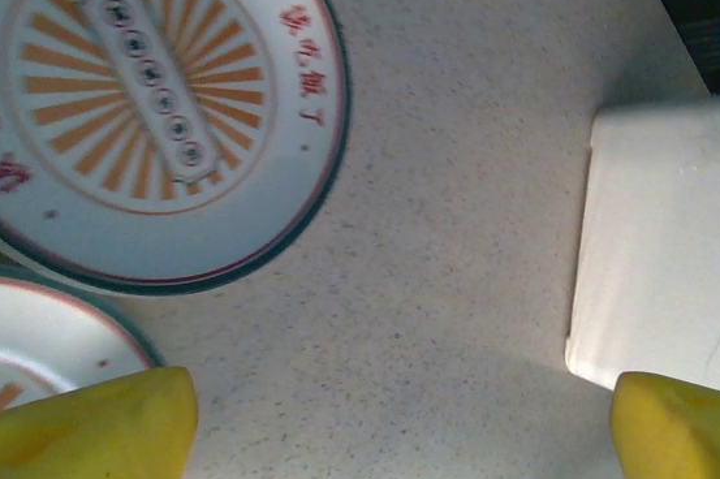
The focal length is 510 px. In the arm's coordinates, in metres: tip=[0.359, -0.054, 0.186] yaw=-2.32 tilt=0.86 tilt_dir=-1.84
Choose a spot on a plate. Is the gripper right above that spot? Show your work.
Plate: at (164, 68)
Going straight down, the gripper lands at: (119, 263)
Error right in the image ≈ 0.023 m
Error up in the image ≈ 0.082 m
Image right, in the arm's axes = (cos(yaw), sin(yaw)) = (cos(-2.32), sin(-2.32)) = (-0.681, -0.732)
Image up, in the arm's axes = (-sin(yaw), cos(yaw)) = (0.732, -0.681)
Move = error right · image right + error up · image up = 0.023 · (-0.681, -0.732) + 0.082 · (0.732, -0.681) = (0.044, -0.073) m
New position = tip + move = (0.359, -0.054) + (0.044, -0.073) = (0.403, -0.127) m
Length of the move = √(0.044² + (-0.073)²) = 0.085 m
Lined up (within 0.02 m)? 0.085 ≥ 0.02, so no
